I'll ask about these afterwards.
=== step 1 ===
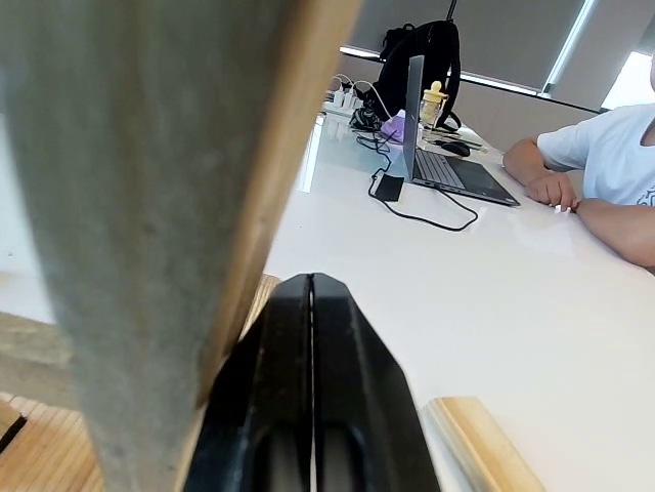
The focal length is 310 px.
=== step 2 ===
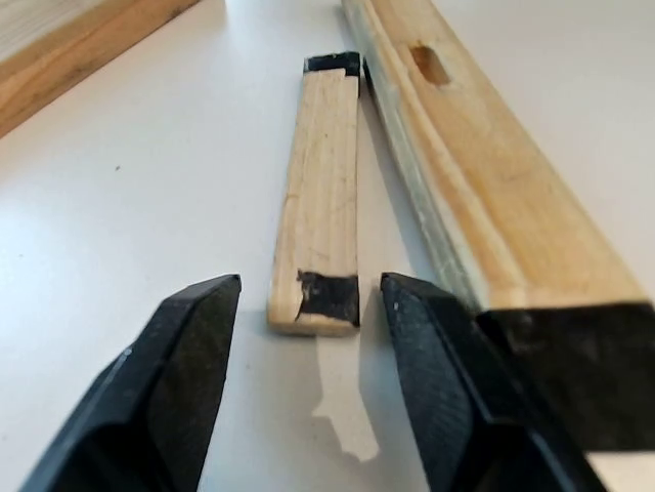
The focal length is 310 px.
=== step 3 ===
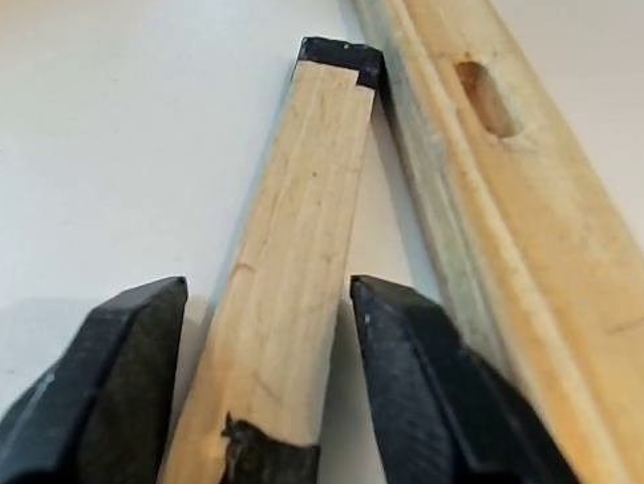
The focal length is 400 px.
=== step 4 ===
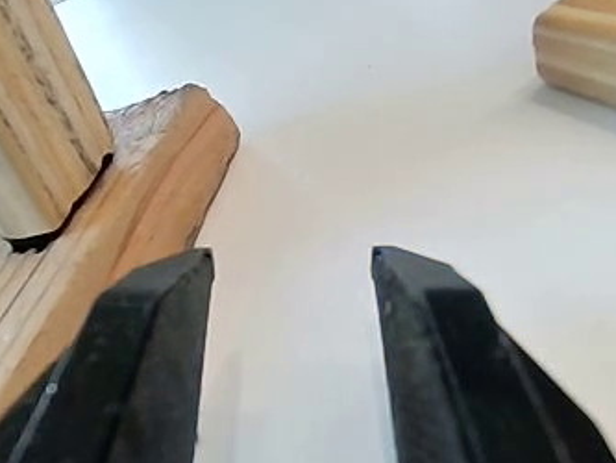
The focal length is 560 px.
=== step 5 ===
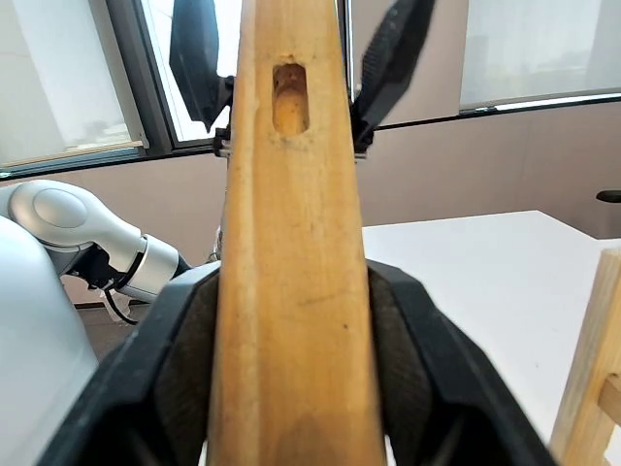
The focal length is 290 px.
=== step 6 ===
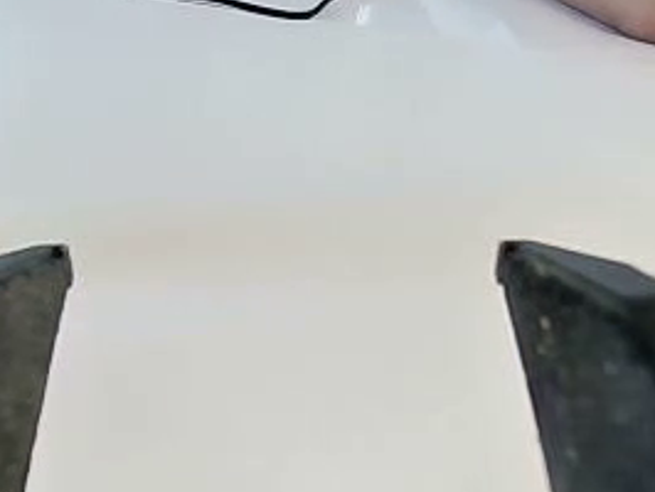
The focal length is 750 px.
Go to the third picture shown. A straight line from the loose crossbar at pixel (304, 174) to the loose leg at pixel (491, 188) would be forty-six millimetres long.
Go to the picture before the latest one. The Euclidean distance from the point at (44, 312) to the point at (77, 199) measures one hundred fourteen millimetres.
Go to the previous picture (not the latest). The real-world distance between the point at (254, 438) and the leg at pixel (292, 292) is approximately thirty-three millimetres.
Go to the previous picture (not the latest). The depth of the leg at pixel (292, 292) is seventy-five millimetres.
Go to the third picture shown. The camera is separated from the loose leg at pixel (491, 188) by ninety-seven millimetres.
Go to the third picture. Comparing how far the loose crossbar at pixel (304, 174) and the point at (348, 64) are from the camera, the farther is the point at (348, 64).
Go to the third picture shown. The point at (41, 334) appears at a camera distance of ninety millimetres.
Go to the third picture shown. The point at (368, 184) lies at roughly one hundred twenty-nine millimetres from the camera.
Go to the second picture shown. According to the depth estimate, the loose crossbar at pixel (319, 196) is one hundred thirteen millimetres from the camera.
